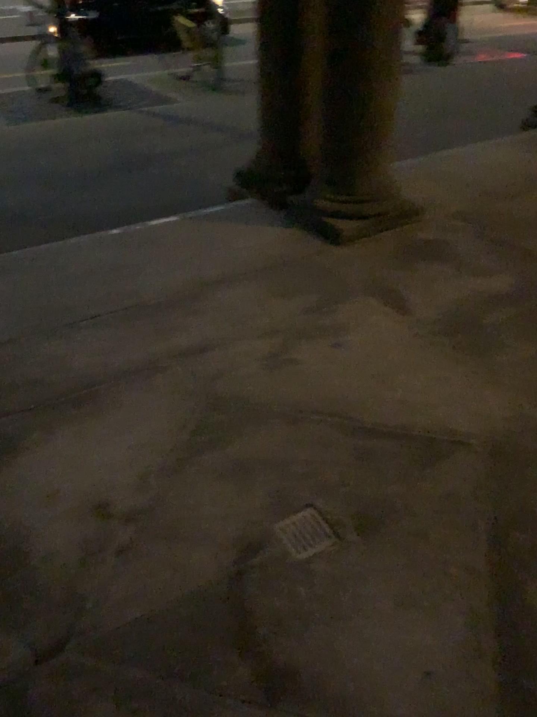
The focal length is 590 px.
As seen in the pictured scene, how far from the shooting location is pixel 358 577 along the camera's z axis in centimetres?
159

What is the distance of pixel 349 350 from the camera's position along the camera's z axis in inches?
96.3

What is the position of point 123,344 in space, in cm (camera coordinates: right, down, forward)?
(-61, -3, 252)

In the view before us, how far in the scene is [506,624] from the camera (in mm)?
1472

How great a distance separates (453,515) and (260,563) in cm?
59

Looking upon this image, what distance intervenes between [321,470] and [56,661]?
0.91 metres

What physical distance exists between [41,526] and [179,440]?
1.67 ft

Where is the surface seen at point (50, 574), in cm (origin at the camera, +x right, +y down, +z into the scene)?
(-59, 61, 161)

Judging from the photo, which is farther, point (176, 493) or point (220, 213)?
point (220, 213)

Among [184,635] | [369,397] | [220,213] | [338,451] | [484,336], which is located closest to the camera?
[184,635]

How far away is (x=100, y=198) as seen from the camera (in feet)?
14.6

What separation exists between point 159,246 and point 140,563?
2.10 meters

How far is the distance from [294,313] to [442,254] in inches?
38.8

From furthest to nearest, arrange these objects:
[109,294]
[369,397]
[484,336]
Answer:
[109,294]
[484,336]
[369,397]

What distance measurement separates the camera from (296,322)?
2.63 meters

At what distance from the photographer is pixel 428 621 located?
1.48m

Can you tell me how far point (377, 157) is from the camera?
3.22m

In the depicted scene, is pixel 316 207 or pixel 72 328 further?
pixel 316 207

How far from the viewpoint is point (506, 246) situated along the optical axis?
3.20 m

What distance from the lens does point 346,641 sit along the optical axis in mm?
1441

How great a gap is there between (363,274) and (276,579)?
1.78m

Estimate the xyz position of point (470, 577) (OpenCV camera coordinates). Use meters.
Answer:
(0.54, 0.60, 1.58)
